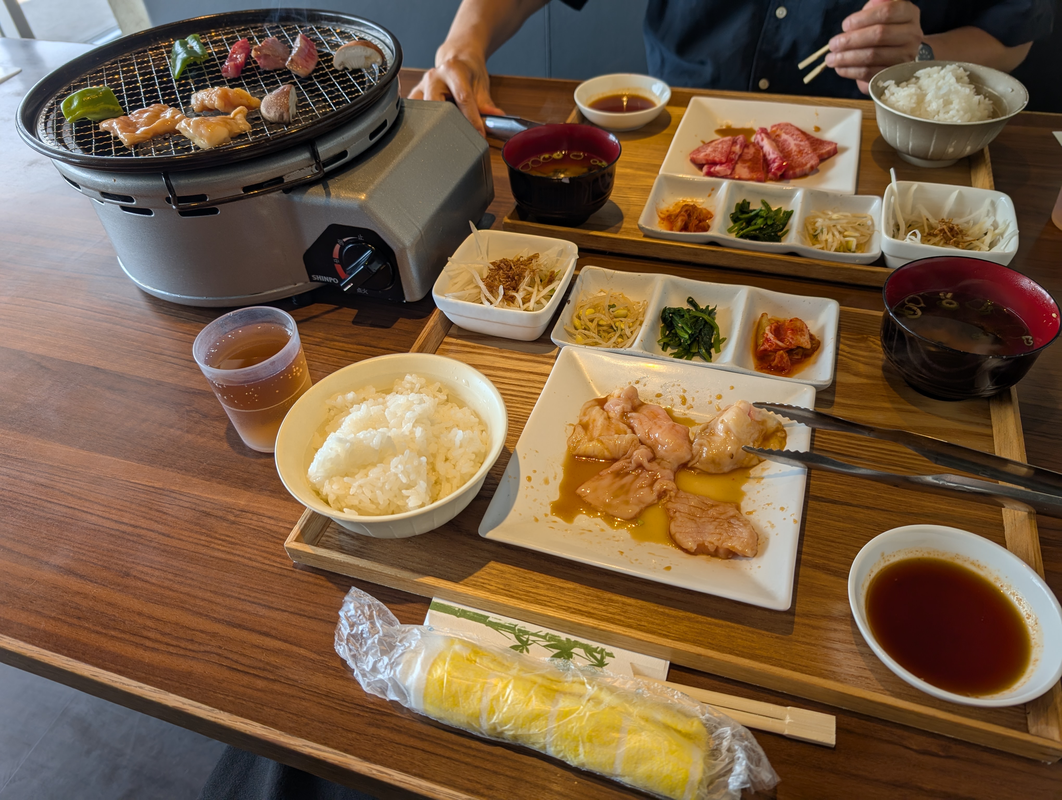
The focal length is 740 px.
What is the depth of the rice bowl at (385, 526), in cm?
49.1
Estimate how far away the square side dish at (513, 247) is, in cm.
63.9
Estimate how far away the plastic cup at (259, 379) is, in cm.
55.7
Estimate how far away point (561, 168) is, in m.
0.693
